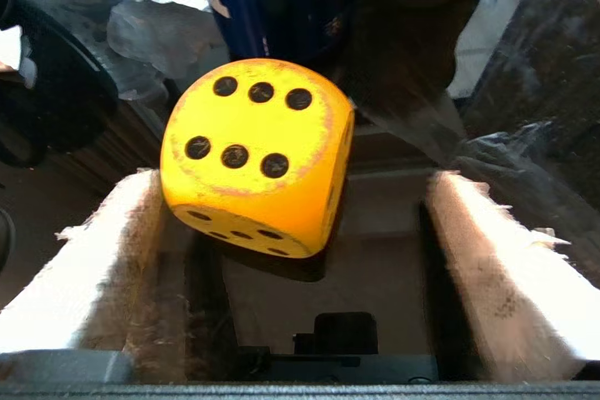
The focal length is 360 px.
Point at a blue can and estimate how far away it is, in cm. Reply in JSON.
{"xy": [284, 29], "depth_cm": 15.2}
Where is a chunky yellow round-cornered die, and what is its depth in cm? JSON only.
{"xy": [259, 129], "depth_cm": 10.2}
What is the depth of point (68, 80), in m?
0.201
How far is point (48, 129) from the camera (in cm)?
19.0
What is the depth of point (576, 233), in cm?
12.1
